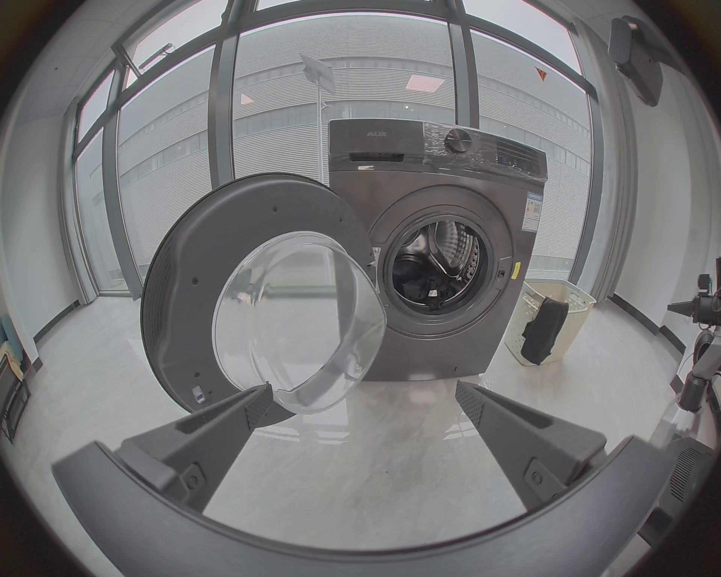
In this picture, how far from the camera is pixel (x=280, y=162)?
1010 mm.

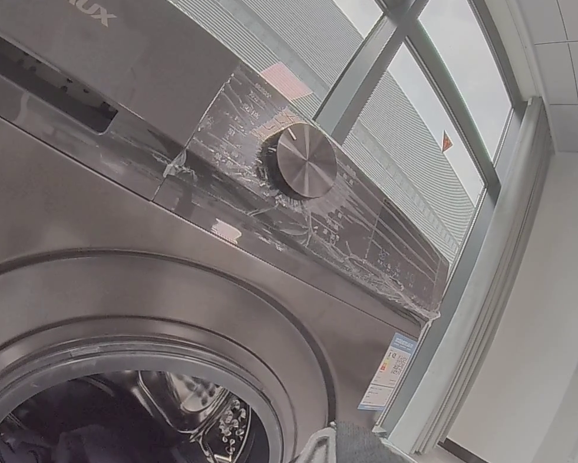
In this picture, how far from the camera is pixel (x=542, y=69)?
1663 mm.

